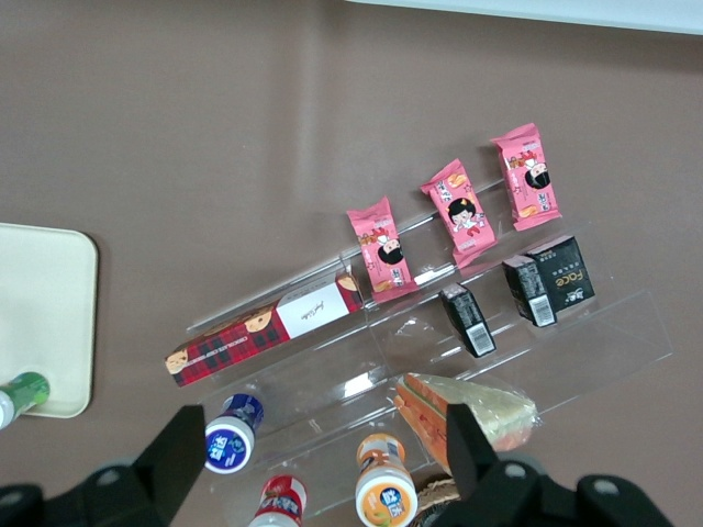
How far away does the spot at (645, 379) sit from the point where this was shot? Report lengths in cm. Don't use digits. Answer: sixty centimetres
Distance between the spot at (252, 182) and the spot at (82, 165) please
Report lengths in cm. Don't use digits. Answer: twenty-three centimetres
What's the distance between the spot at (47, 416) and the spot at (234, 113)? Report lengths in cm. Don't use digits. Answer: fifty-one centimetres
